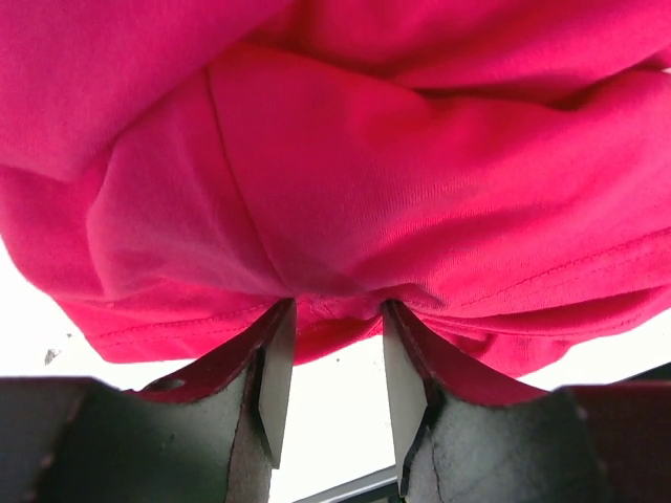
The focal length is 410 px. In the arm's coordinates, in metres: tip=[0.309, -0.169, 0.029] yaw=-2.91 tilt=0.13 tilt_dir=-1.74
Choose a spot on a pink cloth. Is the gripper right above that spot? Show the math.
Pink cloth: at (213, 161)
Going straight down, the gripper lands at: (337, 304)
Error right in the picture ≈ -0.026 m
Error up in the picture ≈ 0.070 m
Picture right, in the arm's axes = (cos(yaw), sin(yaw)) = (cos(-2.91), sin(-2.91)) = (-0.973, -0.230)
Picture up, in the arm's axes = (-sin(yaw), cos(yaw)) = (0.230, -0.973)
Move = error right · picture right + error up · picture up = -0.026 · (-0.973, -0.230) + 0.070 · (0.230, -0.973) = (0.041, -0.062) m
Goal = tip + move = (0.309, -0.169) + (0.041, -0.062) = (0.350, -0.231) m
Distance to move = √(0.041² + (-0.062)²) = 0.074 m
Lined up (within 0.02 m)? 0.074 ≥ 0.02, so no
